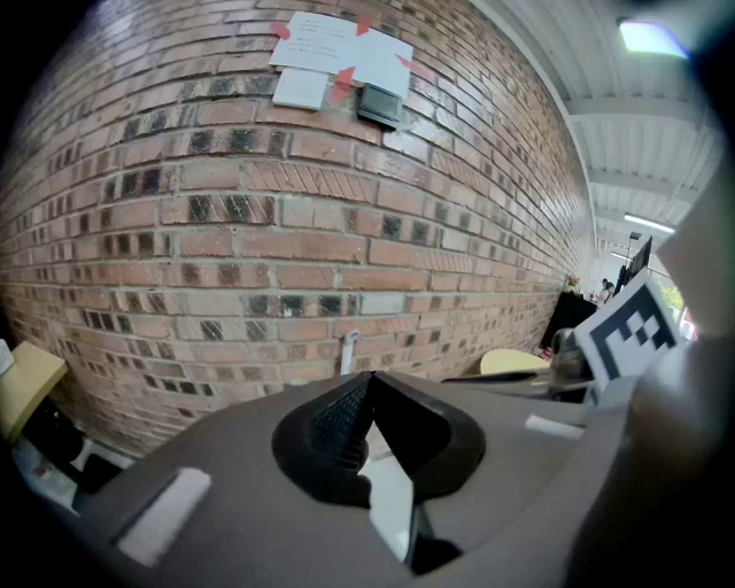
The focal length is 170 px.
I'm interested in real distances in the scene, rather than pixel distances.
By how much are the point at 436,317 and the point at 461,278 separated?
14.3 centimetres

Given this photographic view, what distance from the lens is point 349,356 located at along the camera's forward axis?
0.430m

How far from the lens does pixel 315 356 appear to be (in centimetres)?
39.6

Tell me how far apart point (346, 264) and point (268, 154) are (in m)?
0.254

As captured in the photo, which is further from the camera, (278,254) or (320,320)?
(320,320)

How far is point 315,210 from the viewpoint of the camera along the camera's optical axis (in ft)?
0.964

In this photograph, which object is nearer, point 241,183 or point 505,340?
point 241,183

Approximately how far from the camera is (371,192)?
1.040 feet

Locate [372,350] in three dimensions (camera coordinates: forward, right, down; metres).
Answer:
(0.456, 0.011, 0.161)

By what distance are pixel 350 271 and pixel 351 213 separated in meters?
0.118

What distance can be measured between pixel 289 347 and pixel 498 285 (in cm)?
76.6

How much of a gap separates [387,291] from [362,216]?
17.9 cm

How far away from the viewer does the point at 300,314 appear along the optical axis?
1.144ft

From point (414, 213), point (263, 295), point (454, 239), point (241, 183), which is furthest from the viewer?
point (454, 239)

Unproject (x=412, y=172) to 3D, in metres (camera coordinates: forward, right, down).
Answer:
(0.332, 0.098, -0.263)

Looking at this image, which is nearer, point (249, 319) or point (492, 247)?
point (249, 319)

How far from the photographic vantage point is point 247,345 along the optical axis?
0.325 m

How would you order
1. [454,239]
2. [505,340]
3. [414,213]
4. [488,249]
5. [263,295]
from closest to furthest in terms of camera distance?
[263,295] → [414,213] → [454,239] → [488,249] → [505,340]

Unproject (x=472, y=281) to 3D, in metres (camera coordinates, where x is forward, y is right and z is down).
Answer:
(0.527, 0.347, -0.033)

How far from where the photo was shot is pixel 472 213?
43.2 cm

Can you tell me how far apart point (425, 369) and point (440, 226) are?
0.483 m

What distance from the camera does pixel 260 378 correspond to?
360 millimetres

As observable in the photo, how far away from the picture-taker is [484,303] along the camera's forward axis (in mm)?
601
